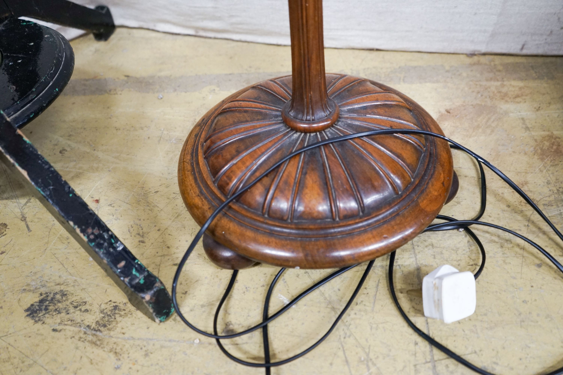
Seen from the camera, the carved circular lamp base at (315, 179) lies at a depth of 67.8 centimeters.
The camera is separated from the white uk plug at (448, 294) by 67.5 centimeters.
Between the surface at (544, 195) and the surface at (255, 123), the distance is 38.2 centimeters.
